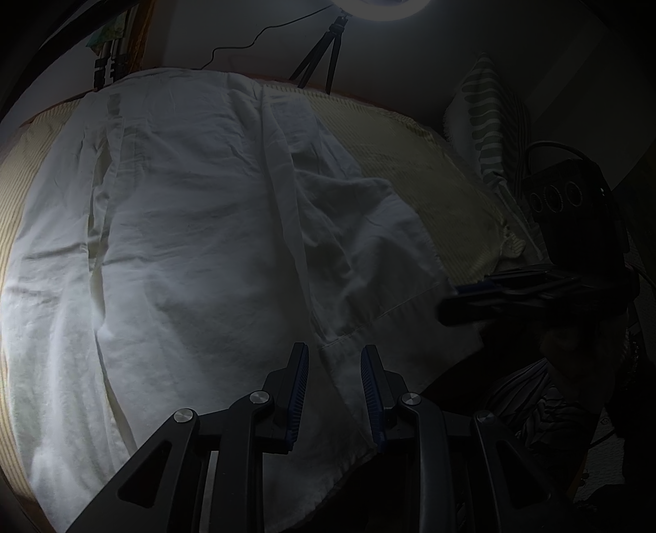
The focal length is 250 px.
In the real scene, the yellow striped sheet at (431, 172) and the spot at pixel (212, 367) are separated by 43.5cm, point to point.
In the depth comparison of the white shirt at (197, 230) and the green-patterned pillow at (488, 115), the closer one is the white shirt.
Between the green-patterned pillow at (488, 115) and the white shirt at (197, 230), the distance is 89.2cm.
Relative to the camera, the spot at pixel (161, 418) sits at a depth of 8.2cm.
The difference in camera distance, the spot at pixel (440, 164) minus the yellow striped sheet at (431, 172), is 6.2cm.
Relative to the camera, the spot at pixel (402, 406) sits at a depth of 7.2cm.
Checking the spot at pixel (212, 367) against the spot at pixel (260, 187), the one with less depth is the spot at pixel (212, 367).
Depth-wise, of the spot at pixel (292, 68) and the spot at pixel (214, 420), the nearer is the spot at pixel (214, 420).
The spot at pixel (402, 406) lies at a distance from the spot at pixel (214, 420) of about 6.2cm.
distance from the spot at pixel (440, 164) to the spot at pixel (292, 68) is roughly 41.6cm
